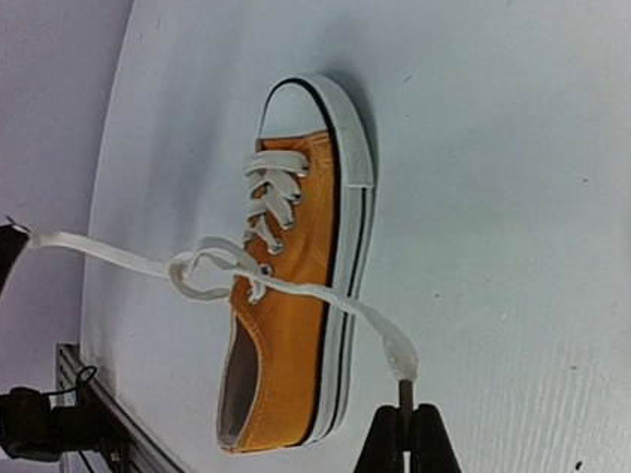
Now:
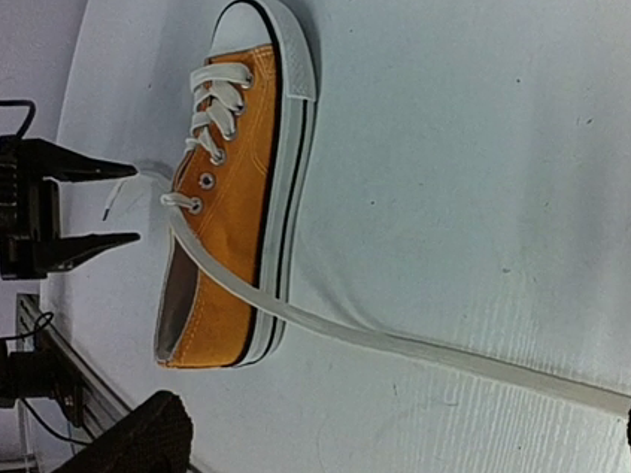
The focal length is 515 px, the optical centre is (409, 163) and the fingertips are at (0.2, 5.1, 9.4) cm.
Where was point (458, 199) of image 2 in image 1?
[526, 297]
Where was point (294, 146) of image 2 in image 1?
[354, 237]
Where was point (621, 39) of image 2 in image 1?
out of view
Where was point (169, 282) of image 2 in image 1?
[229, 369]
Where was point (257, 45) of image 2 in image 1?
[312, 131]
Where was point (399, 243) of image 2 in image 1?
[465, 337]
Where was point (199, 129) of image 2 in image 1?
[255, 217]
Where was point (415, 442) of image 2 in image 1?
out of view
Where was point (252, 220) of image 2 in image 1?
[314, 311]
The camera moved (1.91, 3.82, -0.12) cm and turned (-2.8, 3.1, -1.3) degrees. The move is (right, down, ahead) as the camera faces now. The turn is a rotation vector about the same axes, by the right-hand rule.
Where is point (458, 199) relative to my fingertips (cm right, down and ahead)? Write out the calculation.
In image 1: (526, 297)
Lens distortion: too large to triangulate
Depth by eye ≈ 25.3 cm
Right of the camera = (x − centre x) × depth / focal length = (458 − 409) × 25.3 / 515 = 2.4 cm
Down from the camera = (y − centre y) × depth / focal length = (199 − 163) × 25.3 / 515 = 1.8 cm
Offset = (right, down, depth) − fingertips = (2.4, 1.8, 25.3) − (0.2, 5.1, 9.4) = (2.2, -3.3, 15.9) cm
If I closed now, would that point be between the fingertips? no
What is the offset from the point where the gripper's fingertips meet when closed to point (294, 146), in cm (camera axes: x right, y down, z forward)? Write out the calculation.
In image 1: (354, 237)
Lens distortion: small
Without the rotation = (354, 237) rotated by (2.8, -3.1, 1.3) degrees = (325, 210)
Shift in y = 210 − 146 = 64 px
Pixels from centre = 210 − 163 = 47 px
Depth = (focal length × move down − pixels from centre × move ahead) / shift = (515 × 3.82 − 47 × (-0.12)) / 64 = (1967.3 − (-5.64)) / 64 = 1972.94 / 64 = 30.8 cm
Right of the camera = (x − centre x) × depth / focal length = (294 − 409) × 30.8 / 515 = -6.9 cm
Down from the camera = (y − centre y) × depth / focal length = (146 − 163) × 30.8 / 515 = -1.0 cm
Offset = (right, down, depth) − fingertips = (-6.9, -1.0, 30.8) − (0.2, 5.1, 9.4) = (-7.1, -6.1, 21.4) cm
If I closed now, would that point be between the fingertips? no
